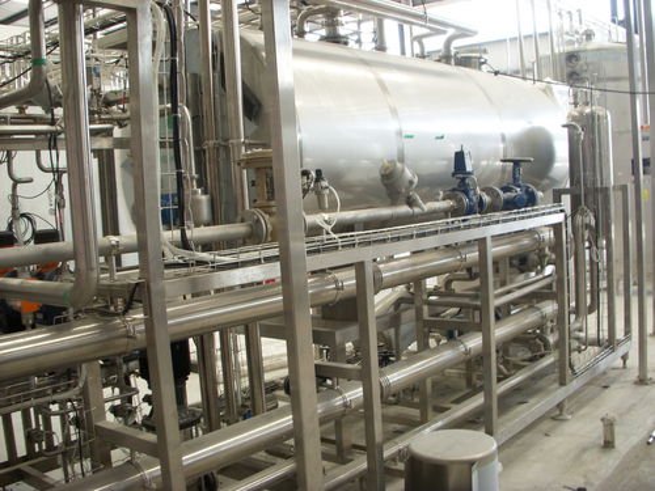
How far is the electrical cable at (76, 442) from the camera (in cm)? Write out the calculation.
Opposite edges: (76, 398), (79, 475)
Actual size ≈ 26.6 cm
Apparent size = √((79 - 76)² + (475 - 398)²) = 77 px
Focal length ≈ 720 px
Depth = focal length × actual size / apparent size = 720 × 26.6 / 77 = 248.7 cm
